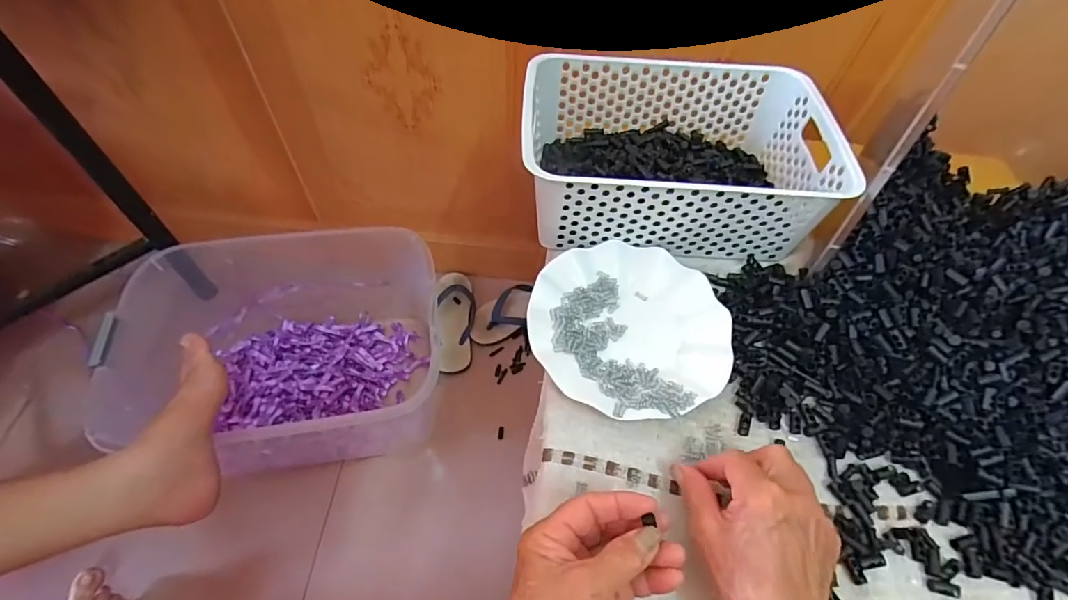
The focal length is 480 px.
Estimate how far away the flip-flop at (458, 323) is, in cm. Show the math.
Edge pixels: (455, 272), (455, 373)
Real size: about 21.3 cm
Size in pixels = 373 - 272 = 101 px
Depth = focal length * real size / size in pixels = 480 * 21.3 / 101 = 101.2 cm
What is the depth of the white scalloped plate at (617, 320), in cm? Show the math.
Edge pixels: (526, 327), (732, 327)
Real size: about 19.5 cm
Size in pixels = 732 - 526 = 206 px
Depth = focal length * real size / size in pixels = 480 * 19.5 / 206 = 45.4 cm
